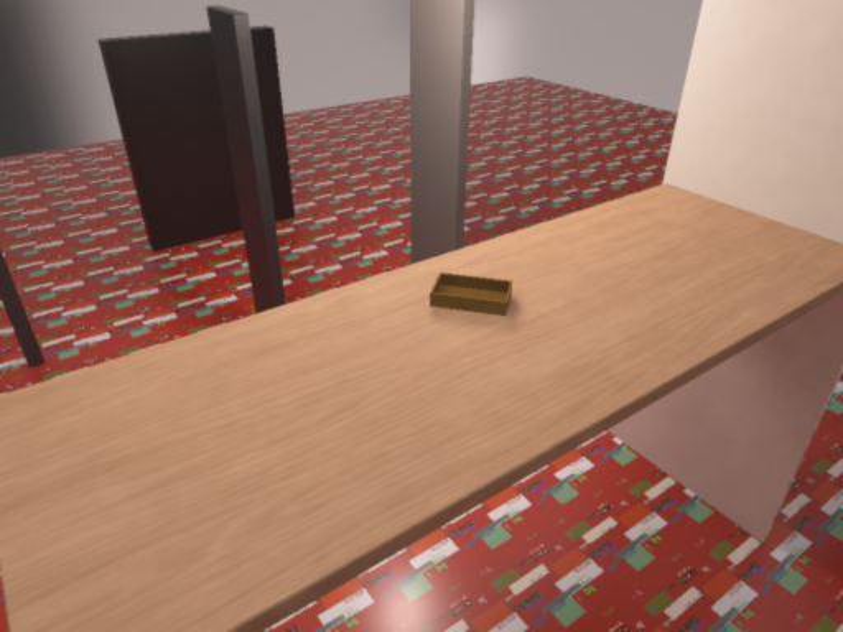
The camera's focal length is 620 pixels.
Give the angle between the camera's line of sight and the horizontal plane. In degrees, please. 32 deg.
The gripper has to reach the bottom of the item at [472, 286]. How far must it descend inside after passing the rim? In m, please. 0.023 m.
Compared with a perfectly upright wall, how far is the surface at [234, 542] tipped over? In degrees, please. 90 deg.
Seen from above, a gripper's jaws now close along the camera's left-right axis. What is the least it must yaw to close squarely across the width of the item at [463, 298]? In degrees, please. 76 deg.
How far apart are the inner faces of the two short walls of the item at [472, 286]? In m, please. 0.124 m.
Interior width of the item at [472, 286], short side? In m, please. 0.070 m.
